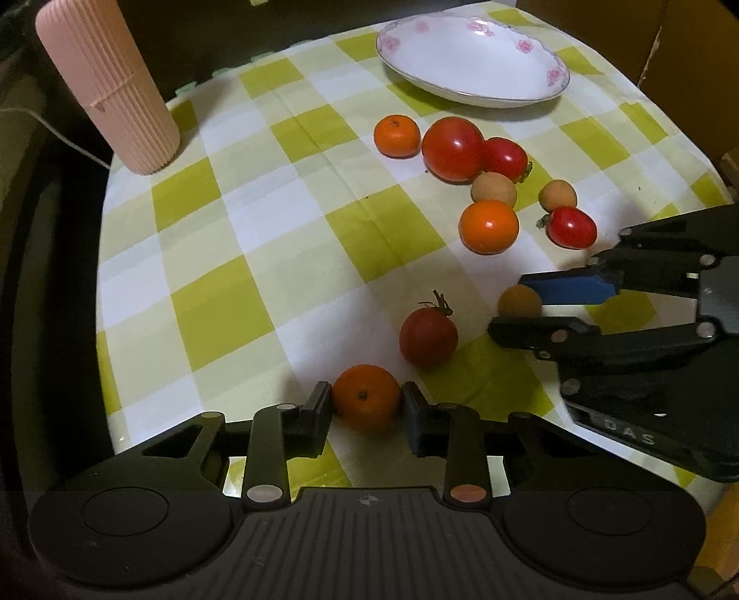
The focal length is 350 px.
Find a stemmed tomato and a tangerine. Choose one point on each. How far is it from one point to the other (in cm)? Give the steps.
Stemmed tomato: at (428, 336), depth ≈ 15.8 cm
Tangerine: at (366, 403), depth ≈ 14.1 cm
Offset in the image plane ≈ 3.9 cm
Depth offset = 15.8 − 14.1 = 1.7 cm
Straight-line distance = √(offset in the image plane² + depth offset²) = √(3.9² + 1.7²) = 4.3 cm
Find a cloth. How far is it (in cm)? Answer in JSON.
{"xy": [259, 231], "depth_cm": 20.8}
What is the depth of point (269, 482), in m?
0.07
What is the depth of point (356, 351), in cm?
17.8
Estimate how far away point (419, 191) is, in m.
0.22
